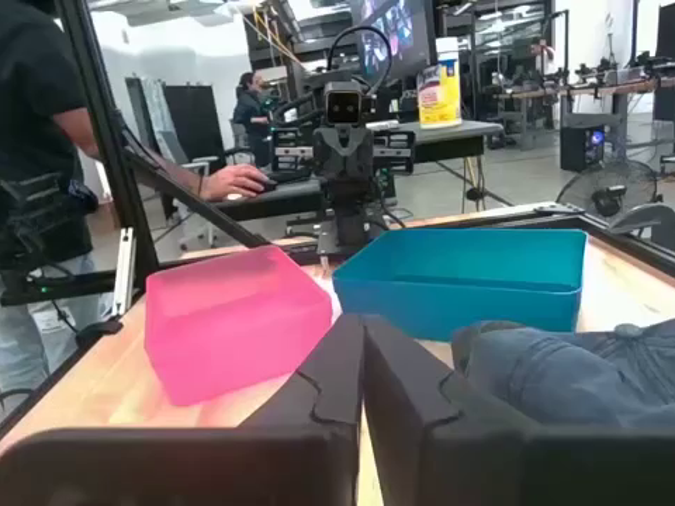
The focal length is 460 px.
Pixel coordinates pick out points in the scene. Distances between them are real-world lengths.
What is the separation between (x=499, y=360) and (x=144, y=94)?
5350 millimetres

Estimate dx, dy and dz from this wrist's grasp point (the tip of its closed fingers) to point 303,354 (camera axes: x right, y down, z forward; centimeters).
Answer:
(-4.1, 8.2, 34.6)

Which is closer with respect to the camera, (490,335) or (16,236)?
(490,335)

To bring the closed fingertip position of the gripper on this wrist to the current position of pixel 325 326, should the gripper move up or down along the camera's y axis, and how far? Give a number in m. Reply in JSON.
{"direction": "down", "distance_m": 0.053}

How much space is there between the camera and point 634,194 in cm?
285.8

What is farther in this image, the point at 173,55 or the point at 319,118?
the point at 173,55

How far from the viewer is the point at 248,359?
43.4 centimetres

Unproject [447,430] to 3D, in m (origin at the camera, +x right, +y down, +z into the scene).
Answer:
(0.014, 0.022, 0.058)

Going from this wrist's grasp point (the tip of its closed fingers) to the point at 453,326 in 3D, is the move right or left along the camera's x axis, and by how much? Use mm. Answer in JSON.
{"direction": "right", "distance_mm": 110}

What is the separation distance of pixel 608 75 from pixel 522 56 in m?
0.919

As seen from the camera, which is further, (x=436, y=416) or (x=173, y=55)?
(x=173, y=55)

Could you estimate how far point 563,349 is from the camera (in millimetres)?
281

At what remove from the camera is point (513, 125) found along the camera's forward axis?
5.712 metres

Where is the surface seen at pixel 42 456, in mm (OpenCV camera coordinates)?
(-23, 16, 34)

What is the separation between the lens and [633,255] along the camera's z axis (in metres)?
0.623

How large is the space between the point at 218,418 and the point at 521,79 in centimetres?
575.6

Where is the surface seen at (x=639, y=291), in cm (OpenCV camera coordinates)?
(34.1, 4.4, 52.5)

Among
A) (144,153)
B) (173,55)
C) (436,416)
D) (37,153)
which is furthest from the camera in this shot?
(173,55)

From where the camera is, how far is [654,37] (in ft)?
15.204

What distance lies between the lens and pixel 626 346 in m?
0.319

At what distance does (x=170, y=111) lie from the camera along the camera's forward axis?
4.764 metres

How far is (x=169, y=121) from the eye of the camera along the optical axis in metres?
4.697

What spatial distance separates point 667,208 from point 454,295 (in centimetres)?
41.3

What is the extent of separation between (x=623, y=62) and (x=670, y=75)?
645 millimetres

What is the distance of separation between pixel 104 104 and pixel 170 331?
37.6 cm

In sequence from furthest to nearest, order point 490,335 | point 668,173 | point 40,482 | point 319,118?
point 668,173 > point 319,118 > point 490,335 > point 40,482

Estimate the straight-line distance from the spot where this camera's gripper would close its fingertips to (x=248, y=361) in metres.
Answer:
0.350
